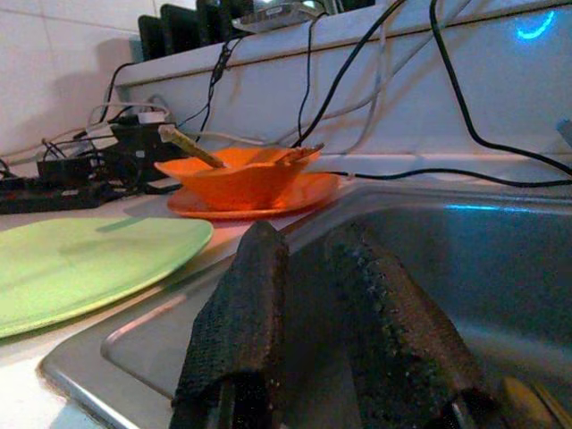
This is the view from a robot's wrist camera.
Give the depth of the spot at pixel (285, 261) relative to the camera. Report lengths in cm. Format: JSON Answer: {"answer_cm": 8.5}
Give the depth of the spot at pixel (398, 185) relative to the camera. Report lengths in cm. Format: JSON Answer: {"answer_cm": 46.6}
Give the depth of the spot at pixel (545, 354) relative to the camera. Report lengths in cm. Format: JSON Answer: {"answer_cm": 36.8}
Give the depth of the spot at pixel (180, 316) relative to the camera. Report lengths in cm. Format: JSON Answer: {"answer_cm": 21.2}
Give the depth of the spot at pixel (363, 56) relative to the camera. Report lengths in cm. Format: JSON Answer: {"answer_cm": 47.8}
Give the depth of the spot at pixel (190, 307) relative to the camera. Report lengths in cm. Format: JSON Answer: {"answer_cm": 22.1}
